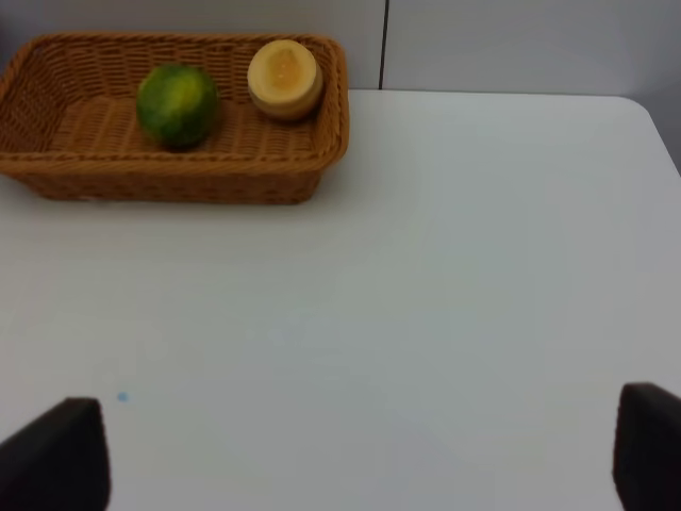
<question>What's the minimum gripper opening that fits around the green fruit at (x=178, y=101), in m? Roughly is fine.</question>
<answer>The green fruit at (x=178, y=101): about 0.07 meters.</answer>
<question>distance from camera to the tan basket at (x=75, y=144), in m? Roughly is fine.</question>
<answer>Looks like 0.58 meters.</answer>
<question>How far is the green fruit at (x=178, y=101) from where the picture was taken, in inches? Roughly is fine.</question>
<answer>21 inches or so.</answer>
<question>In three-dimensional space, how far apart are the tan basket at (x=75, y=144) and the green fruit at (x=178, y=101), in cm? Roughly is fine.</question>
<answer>roughly 11 centimeters</answer>
